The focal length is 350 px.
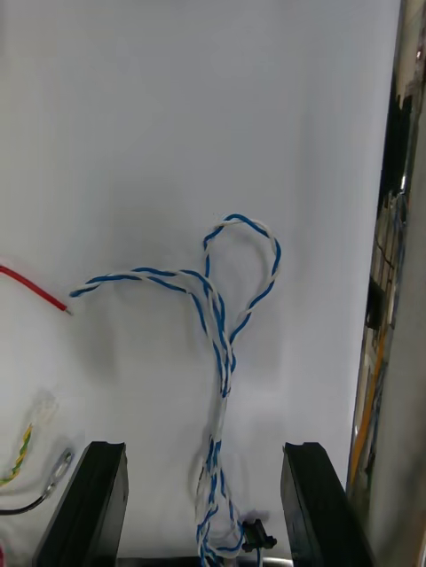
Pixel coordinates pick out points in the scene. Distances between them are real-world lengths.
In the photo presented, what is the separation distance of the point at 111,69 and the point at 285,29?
0.150 ft

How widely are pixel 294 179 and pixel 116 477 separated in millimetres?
93

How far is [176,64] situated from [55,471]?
0.491 feet

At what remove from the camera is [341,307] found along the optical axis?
0.113 meters

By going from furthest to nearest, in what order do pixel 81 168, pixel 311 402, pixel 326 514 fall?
pixel 311 402 > pixel 81 168 > pixel 326 514

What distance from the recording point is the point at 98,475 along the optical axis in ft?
0.288

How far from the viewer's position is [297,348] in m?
0.118

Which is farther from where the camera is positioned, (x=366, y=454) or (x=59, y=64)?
(x=366, y=454)

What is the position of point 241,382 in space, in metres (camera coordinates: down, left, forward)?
(0.035, -0.013, 0.123)

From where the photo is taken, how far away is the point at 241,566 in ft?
0.499

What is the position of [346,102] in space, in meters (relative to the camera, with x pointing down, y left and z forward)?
(-0.049, -0.038, 0.093)

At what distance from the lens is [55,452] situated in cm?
13.4

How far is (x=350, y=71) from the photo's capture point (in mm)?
90

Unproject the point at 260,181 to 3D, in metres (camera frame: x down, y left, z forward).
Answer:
(-0.029, -0.016, 0.100)

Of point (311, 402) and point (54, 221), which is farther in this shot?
point (311, 402)

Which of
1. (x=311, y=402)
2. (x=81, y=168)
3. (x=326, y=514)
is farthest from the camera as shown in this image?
(x=311, y=402)

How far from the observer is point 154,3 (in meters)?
0.086

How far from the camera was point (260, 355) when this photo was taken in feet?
0.390

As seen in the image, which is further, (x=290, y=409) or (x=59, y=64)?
(x=290, y=409)

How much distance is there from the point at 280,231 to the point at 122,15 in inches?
2.75

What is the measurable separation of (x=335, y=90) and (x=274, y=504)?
0.496ft

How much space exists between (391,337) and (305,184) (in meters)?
0.055

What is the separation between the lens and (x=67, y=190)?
0.332 feet
